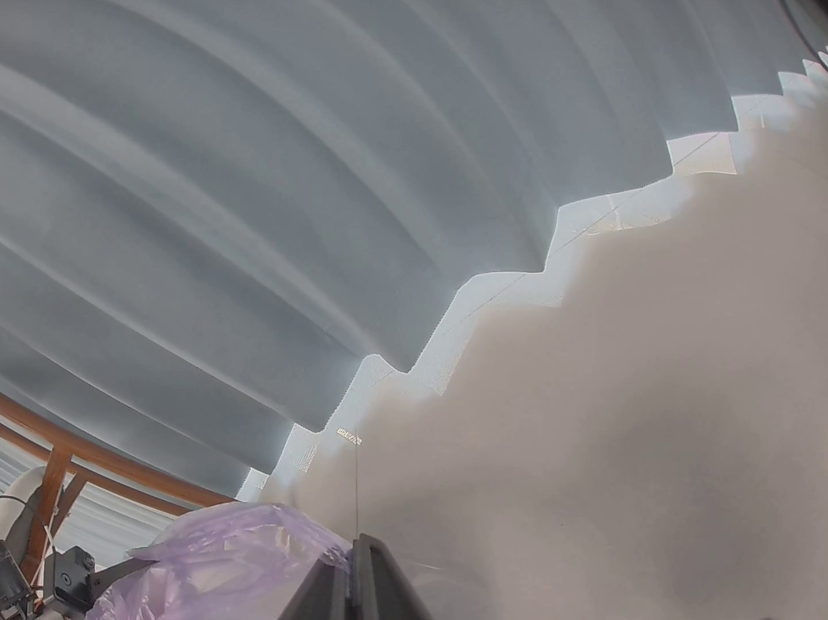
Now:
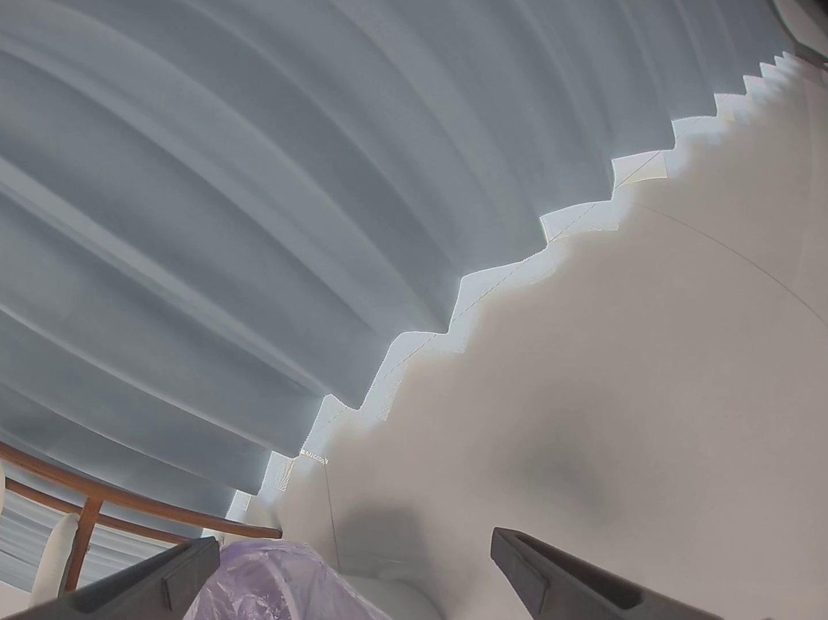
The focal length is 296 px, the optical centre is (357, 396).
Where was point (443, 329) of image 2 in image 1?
[537, 267]
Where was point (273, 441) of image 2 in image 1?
[290, 406]
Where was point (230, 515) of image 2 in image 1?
[241, 495]
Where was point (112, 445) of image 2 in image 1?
[109, 399]
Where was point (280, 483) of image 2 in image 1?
[301, 463]
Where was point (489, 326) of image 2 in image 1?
[604, 265]
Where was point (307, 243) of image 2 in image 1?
[350, 130]
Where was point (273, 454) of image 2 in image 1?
[294, 427]
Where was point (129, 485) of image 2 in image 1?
[127, 447]
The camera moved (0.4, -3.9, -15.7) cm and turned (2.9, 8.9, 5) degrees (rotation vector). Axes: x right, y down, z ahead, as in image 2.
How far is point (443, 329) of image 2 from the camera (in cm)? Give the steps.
Same point in image 1: (537, 267)
Lens distortion: too large to triangulate
Depth by eye ≈ 51.1 cm
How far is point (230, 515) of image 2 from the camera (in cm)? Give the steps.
Same point in image 1: (241, 495)
Lens distortion: too large to triangulate
Depth by eye ≈ 76.2 cm
